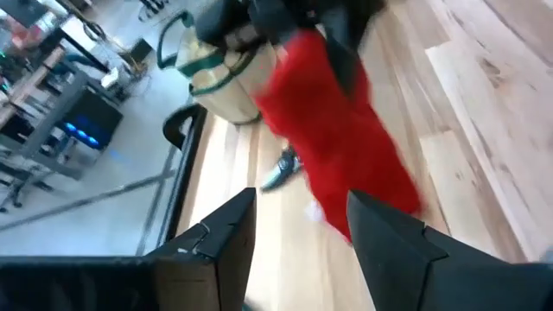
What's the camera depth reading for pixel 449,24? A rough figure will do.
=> 0.4 meters
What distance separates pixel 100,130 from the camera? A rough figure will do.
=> 3.1 meters
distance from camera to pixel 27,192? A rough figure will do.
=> 3.5 meters
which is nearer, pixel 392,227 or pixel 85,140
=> Pixel 392,227
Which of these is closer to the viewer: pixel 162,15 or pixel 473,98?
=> Pixel 473,98
